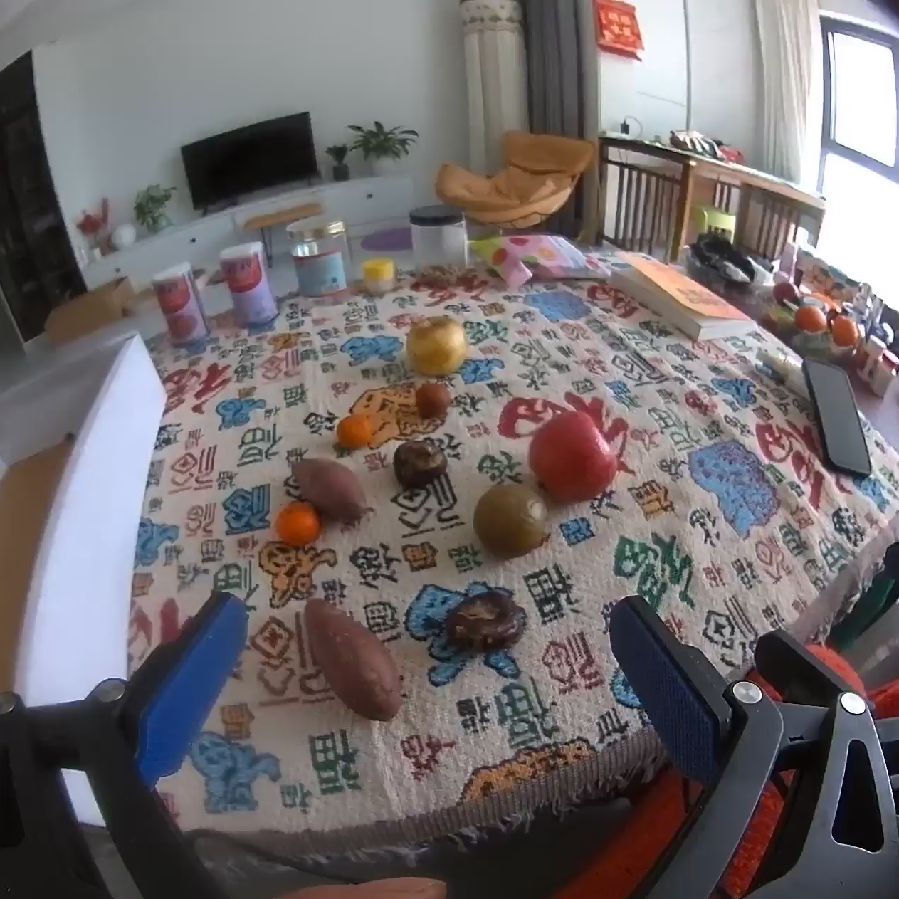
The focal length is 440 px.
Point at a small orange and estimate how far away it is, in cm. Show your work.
Position in the image: (298, 522)
Endpoints: (297, 501), (297, 546)
Apparent size = 546 - 501 = 45 px
Real size ~ 3.3 cm
Distance from the camera = focal length * real size / apparent size = 440 * 3.3 / 45 = 32.3 cm
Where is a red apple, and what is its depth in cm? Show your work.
Position in the image: (571, 458)
Endpoints: (547, 422), (595, 496)
Apparent size = sqrt((595 - 547)**2 + (496 - 422)**2) = 88 px
Real size ~ 6.3 cm
Distance from the camera = focal length * real size / apparent size = 440 * 6.3 / 88 = 31.5 cm
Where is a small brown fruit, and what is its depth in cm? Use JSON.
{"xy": [358, 666], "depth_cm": 21.4}
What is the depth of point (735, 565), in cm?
26.8
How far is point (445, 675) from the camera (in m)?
0.24
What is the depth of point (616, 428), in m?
0.38
